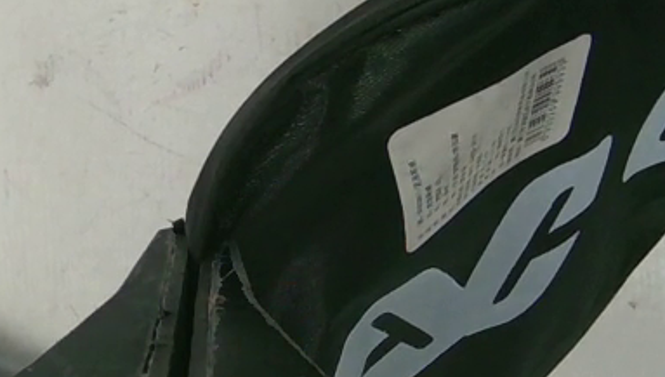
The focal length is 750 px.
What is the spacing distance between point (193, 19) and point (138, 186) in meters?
0.10

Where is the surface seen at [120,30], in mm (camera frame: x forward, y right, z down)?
(405, -118, -88)

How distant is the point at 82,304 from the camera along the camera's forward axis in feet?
1.31

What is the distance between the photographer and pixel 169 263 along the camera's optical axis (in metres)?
0.12

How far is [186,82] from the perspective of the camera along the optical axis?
0.40m

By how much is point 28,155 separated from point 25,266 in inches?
2.46

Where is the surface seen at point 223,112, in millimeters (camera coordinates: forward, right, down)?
(400, -60, -41)

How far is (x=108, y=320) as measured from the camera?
97 mm

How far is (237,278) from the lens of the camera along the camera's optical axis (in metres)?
0.12

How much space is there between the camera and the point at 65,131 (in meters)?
0.41

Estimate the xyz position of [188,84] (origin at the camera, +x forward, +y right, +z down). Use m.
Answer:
(0.402, -0.079, -0.057)

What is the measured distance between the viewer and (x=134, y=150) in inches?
15.83

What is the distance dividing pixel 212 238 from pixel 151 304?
0.096 ft

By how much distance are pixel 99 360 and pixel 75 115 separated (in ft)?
1.14

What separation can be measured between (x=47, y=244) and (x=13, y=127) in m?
0.07

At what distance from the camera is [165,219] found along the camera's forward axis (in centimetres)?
40.0

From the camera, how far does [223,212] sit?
133mm
